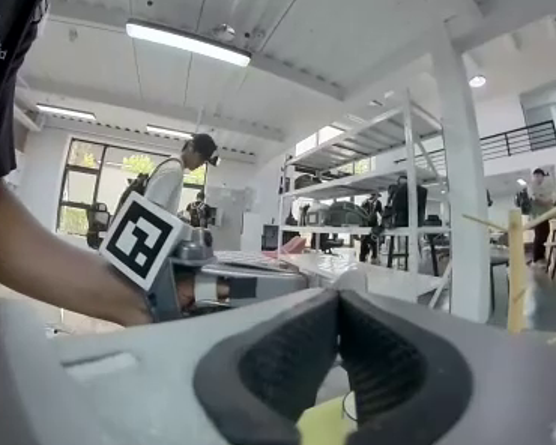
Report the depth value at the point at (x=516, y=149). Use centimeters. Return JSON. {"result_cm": 212.7}
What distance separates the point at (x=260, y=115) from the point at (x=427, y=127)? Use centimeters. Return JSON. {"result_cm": 290.9}
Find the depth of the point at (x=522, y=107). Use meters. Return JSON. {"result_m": 1.876}
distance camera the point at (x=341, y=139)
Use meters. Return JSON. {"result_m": 2.003}
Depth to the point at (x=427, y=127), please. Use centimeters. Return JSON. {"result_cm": 142.4}
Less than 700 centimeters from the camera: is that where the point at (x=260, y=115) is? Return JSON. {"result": true}
